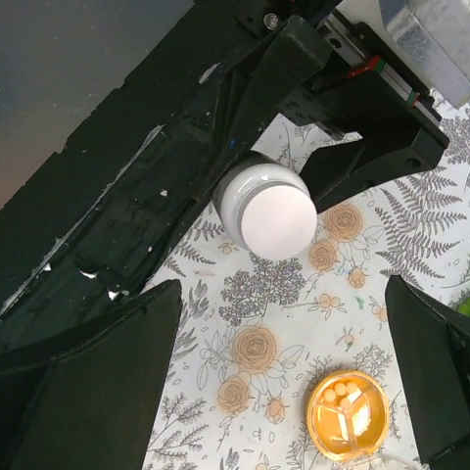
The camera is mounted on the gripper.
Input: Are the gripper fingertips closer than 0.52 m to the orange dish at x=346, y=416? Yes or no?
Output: yes
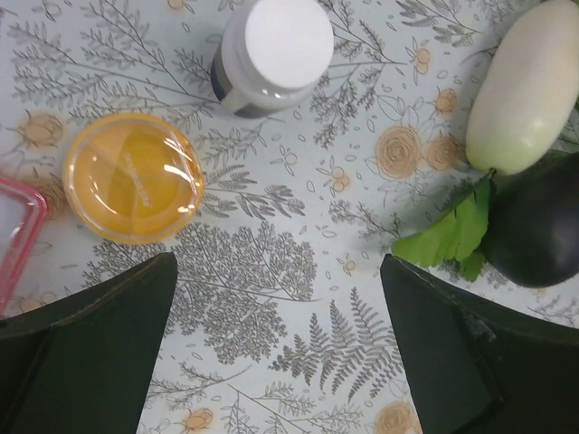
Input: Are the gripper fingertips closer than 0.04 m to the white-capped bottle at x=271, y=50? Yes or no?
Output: no
